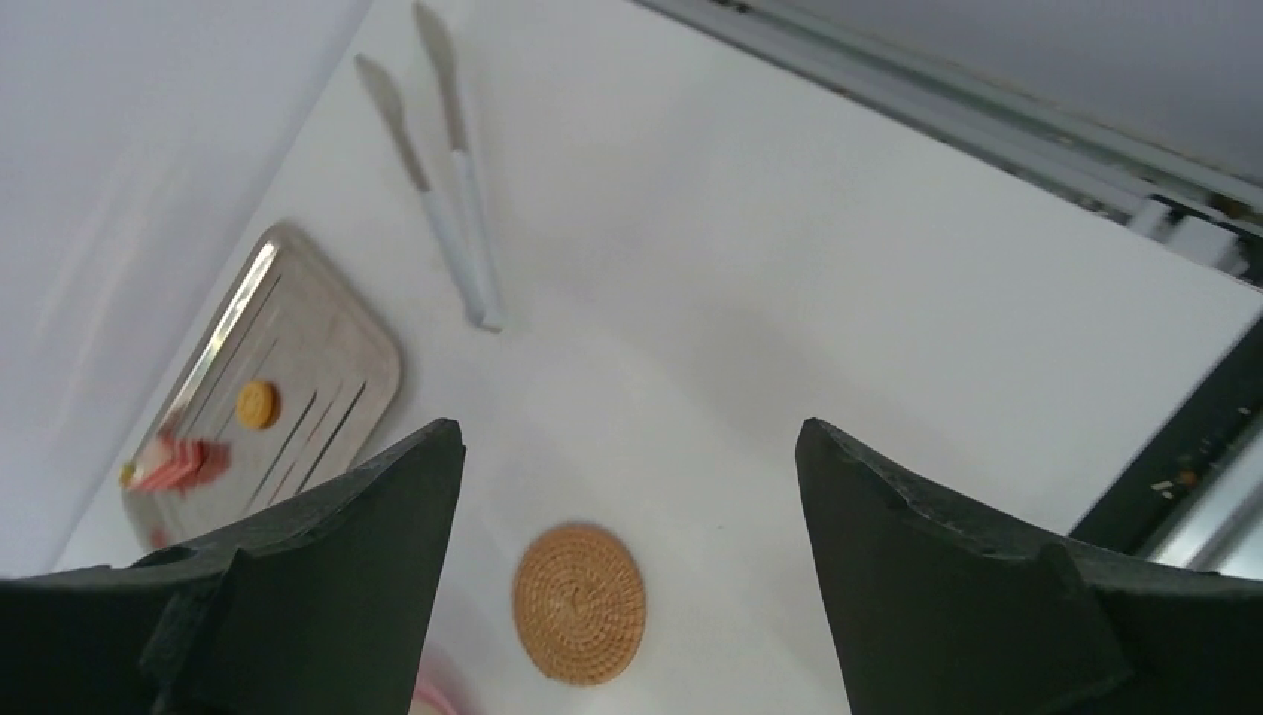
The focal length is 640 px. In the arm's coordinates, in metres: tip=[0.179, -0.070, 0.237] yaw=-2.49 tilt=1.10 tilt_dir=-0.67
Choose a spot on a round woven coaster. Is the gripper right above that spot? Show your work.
Round woven coaster: at (577, 584)
Going straight down, the gripper lands at: (819, 446)
Offset right in the image ~ -0.155 m
Offset up in the image ~ -0.088 m
Image right, in the arm's axes = (cos(yaw), sin(yaw)) = (cos(-2.49), sin(-2.49)) = (-0.795, -0.606)
Image up, in the arm's axes = (-sin(yaw), cos(yaw)) = (0.606, -0.795)
Move = offset right * image right + offset up * image up = -0.155 * (-0.795, -0.606) + (-0.088) * (0.606, -0.795) = (0.070, 0.164) m
Goal = tip + move = (0.179, -0.070) + (0.070, 0.164) = (0.249, 0.094) m
Distance to move = sqrt(0.070**2 + 0.164**2) = 0.178 m
Lined up (within 0.02 m)? 0.178 >= 0.02, so no
